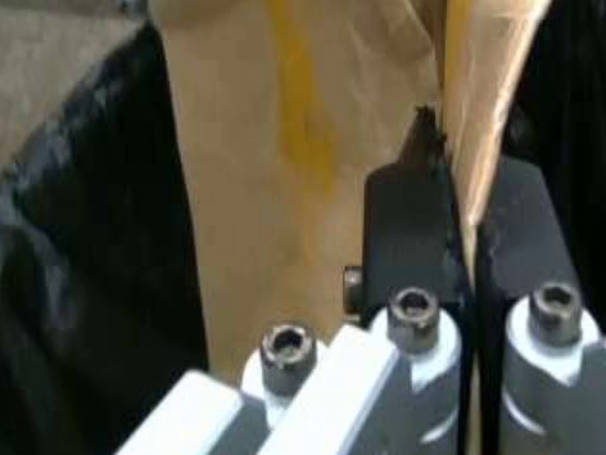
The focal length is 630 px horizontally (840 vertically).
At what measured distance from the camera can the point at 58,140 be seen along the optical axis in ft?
0.648

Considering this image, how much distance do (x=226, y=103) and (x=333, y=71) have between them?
0.029m

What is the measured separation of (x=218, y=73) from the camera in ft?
0.475

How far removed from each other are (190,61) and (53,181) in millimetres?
69

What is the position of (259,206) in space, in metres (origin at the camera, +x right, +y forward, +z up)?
(-0.010, 0.151, 0.004)

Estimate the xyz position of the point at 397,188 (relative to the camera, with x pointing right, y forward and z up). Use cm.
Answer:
(1.7, 10.7, 0.5)

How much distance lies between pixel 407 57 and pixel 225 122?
0.157ft

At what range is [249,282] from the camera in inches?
6.26

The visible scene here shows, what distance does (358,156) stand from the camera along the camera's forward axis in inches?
5.29

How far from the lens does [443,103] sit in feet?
0.390

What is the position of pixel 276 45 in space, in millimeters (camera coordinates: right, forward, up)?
(-5, 136, 30)

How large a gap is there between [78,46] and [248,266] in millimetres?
647

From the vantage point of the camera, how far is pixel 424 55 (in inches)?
4.73

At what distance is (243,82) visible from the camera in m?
0.143

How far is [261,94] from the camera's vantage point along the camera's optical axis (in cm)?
14.2

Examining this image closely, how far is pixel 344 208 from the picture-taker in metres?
0.142
